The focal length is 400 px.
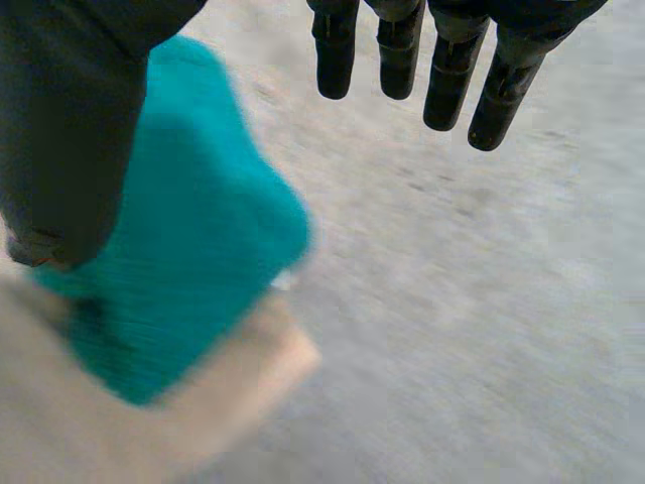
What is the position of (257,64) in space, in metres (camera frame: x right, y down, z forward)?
(-0.086, -0.244, 0.554)

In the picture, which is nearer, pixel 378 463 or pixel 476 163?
pixel 476 163

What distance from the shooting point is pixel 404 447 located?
24.60 inches

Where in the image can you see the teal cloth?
(192, 253)

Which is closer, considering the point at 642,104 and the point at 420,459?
the point at 642,104

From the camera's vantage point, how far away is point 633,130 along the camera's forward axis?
0.469 metres

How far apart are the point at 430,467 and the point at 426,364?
178 millimetres

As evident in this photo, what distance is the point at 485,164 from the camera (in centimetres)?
51.5

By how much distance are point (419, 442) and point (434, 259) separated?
11.64 inches

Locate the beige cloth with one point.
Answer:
[122,435]

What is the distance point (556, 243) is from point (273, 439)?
541 millimetres

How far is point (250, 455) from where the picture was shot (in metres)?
0.698

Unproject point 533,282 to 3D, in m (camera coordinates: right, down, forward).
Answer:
(0.288, 0.059, 0.530)

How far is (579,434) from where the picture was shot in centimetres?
55.7

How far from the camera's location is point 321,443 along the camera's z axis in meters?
0.658

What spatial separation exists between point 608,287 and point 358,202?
34.4cm

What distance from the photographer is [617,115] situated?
470 millimetres

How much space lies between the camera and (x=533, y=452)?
578 mm
